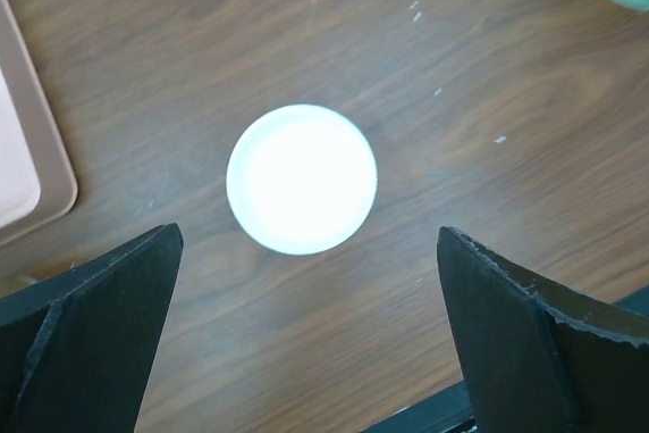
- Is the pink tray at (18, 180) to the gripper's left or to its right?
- left
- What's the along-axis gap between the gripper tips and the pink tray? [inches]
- 5.2 inches
